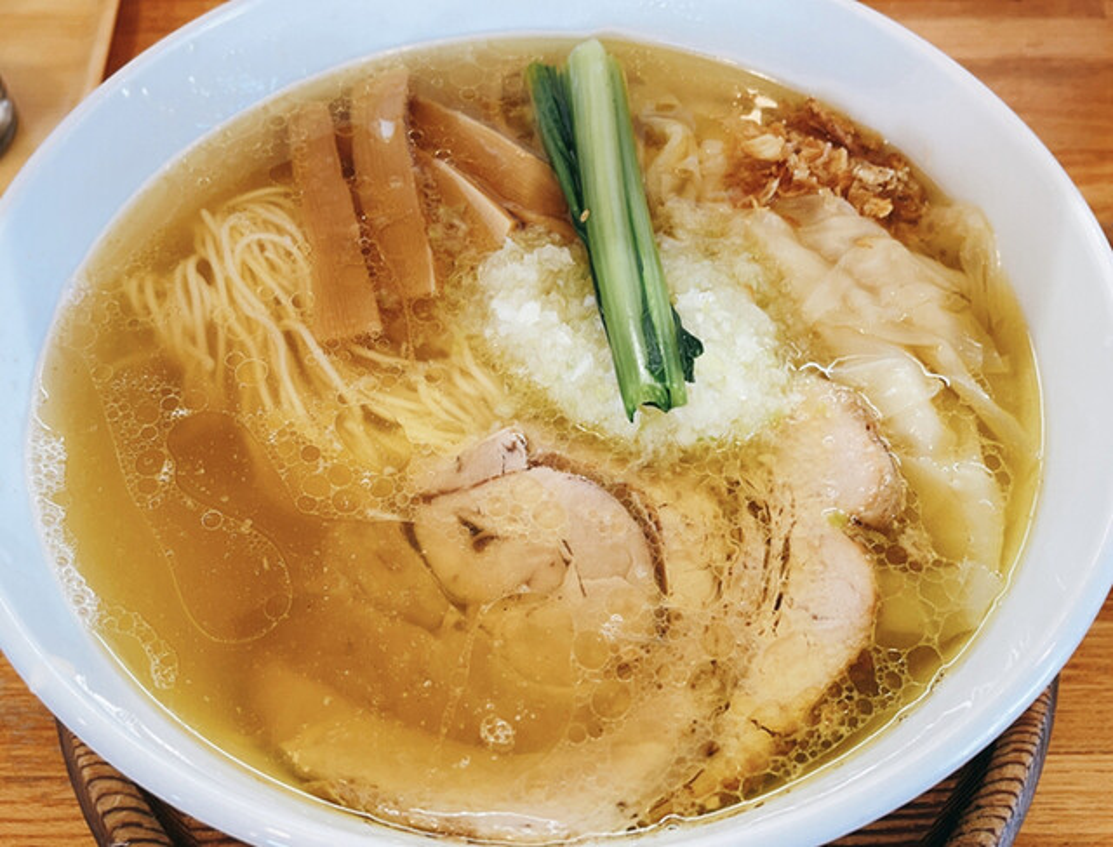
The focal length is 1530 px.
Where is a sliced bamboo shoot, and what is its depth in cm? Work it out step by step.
Location: (331, 230)
Endpoints: (306, 103), (352, 336)
Span in the image = √((352 - 306)² + (336 - 103)²) = 237 px
Physical span ≈ 4.5 cm
Distance from the camera = focal length × physical span / span in the image = 1530 × 4.5 / 237 = 29.1 cm
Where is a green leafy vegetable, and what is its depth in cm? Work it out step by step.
Location: (613, 221)
Endpoints: (571, 54), (665, 409)
Span in the image = √((665 - 571)² + (409 - 54)²) = 367 px
Physical span ≈ 6.8 cm
Distance from the camera = focal length × physical span / span in the image = 1530 × 6.8 / 367 = 28.3 cm
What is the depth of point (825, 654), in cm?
25.0
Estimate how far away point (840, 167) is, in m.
0.298
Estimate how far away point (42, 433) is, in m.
0.269
